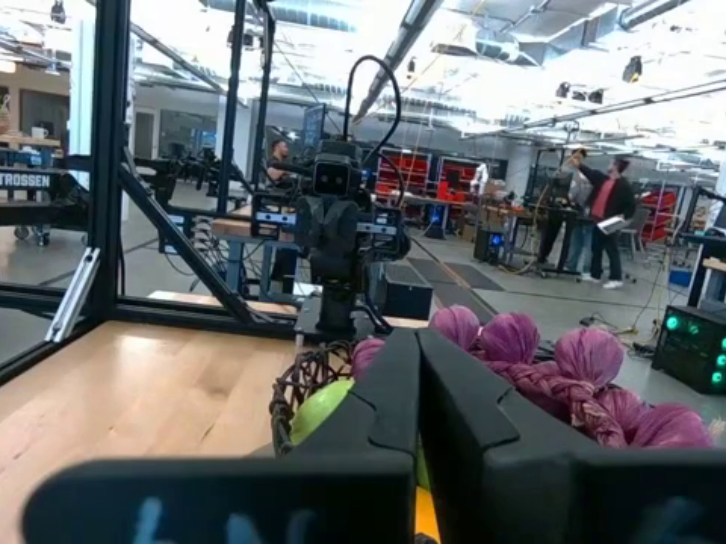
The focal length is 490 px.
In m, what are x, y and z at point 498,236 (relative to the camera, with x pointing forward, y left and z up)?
(5.892, -1.641, 0.432)

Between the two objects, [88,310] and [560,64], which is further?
[560,64]

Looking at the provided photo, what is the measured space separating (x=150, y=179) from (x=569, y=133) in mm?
4941

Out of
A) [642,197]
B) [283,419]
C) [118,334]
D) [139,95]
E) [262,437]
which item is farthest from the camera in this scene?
[642,197]

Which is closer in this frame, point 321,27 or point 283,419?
point 283,419

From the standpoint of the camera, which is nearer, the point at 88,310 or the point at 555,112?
the point at 88,310

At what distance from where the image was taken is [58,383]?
0.56 m

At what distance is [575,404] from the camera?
1.204 feet

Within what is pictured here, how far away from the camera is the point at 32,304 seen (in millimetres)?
788

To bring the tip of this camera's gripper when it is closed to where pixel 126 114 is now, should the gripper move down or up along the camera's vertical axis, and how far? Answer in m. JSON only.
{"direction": "up", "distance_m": 0.262}

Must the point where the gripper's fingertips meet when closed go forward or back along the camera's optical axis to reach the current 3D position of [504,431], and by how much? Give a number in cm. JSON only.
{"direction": "back", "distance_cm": 4.7}

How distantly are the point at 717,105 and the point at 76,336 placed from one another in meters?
6.51

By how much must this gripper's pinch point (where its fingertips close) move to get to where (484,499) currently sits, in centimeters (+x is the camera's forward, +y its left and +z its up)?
(-5.1, -0.2, -0.9)

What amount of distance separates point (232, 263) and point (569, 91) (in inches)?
188.30

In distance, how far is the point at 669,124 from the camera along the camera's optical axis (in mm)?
5461

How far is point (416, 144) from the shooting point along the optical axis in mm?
5634

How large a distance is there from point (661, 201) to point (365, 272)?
233.77 inches

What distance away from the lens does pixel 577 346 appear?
1.272ft

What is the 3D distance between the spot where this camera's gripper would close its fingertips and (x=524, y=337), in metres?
0.34

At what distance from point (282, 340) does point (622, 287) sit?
574.2 centimetres

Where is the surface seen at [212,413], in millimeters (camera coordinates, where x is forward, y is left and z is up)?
(532, 163, -153)

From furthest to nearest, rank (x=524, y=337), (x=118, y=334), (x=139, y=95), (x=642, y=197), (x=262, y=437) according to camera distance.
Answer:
(x=642, y=197) → (x=139, y=95) → (x=118, y=334) → (x=262, y=437) → (x=524, y=337)

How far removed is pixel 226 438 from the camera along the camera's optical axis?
1.573ft

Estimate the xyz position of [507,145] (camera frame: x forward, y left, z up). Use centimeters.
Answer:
(586.2, -174.8, 152.9)

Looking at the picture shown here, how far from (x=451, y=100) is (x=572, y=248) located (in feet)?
7.50

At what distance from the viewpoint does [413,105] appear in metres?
5.60

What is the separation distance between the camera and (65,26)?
464.9 centimetres
